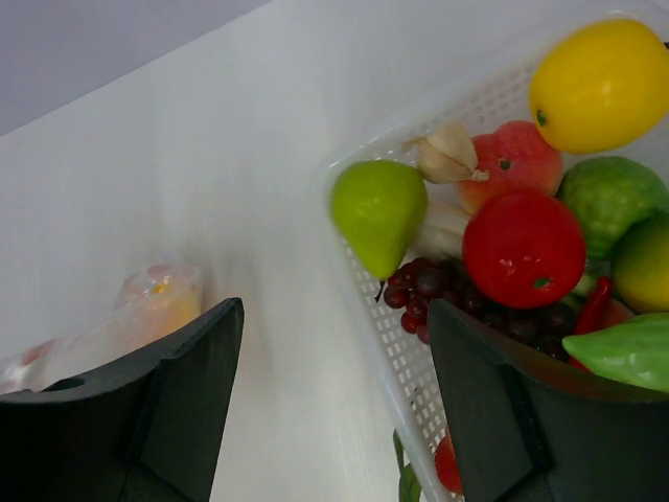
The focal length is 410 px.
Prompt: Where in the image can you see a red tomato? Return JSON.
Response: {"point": [523, 246]}

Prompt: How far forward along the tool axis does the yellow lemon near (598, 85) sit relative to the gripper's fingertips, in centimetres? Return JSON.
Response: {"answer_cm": 14.6}

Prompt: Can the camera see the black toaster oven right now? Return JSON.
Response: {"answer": false}

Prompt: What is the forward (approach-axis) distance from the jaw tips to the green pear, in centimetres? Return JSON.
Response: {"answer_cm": 12.4}

